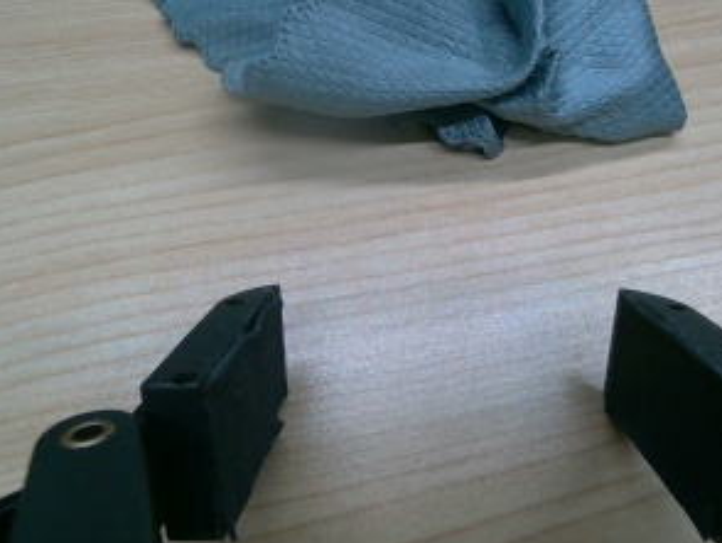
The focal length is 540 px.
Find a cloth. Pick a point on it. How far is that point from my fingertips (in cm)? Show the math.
Where the fingertips would meet: at (441, 330), depth ≈ 11.4 cm
Cloth: at (428, 57), depth ≈ 13.6 cm
Forward = object depth - fingertip depth = 13.6 - 11.4 = 2.2 cm
Right of the fingertips ≈ -0.1 cm
Down from the fingertips ≈ -6.8 cm
Straight-line distance = √(forward² + right² + down²) = √(2.2² + (-0.1)² + (-6.8)²) = 7.1 cm
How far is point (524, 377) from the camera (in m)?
0.109
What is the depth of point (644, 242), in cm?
12.5
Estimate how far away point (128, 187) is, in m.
0.134
